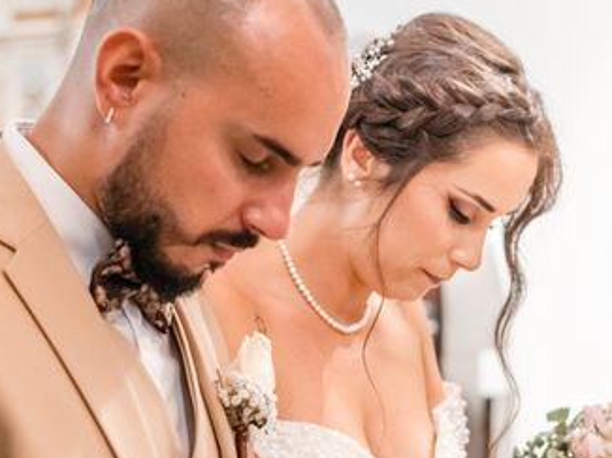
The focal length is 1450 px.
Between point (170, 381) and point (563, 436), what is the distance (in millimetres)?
844

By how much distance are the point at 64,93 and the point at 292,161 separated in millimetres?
265

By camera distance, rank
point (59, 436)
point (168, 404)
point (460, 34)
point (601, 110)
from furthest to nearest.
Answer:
point (601, 110) → point (460, 34) → point (168, 404) → point (59, 436)

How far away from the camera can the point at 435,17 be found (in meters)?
2.51

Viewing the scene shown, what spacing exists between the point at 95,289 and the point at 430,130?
3.14ft

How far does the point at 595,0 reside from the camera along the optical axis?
548cm

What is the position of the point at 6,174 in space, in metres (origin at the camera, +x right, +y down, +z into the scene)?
(-0.32, -0.06, 1.54)

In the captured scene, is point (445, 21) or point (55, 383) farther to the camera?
point (445, 21)

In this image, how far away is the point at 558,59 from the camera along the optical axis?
552cm

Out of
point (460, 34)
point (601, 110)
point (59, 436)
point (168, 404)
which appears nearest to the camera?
point (59, 436)

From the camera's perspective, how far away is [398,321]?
272 centimetres

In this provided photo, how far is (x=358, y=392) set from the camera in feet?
8.32

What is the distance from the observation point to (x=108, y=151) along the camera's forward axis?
1.51 meters

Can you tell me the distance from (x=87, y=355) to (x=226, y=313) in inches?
32.9

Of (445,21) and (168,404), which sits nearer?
(168,404)

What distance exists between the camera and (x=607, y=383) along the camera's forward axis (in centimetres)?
523

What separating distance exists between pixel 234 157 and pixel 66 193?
0.64ft

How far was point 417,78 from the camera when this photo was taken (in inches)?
94.5

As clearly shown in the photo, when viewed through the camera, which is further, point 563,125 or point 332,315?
point 563,125

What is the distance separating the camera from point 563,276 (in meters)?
5.35

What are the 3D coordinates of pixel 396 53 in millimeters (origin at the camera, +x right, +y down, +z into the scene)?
(152, -294, 2455)

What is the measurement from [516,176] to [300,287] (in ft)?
1.44

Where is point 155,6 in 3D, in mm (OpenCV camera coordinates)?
(-155, -229, 1510)
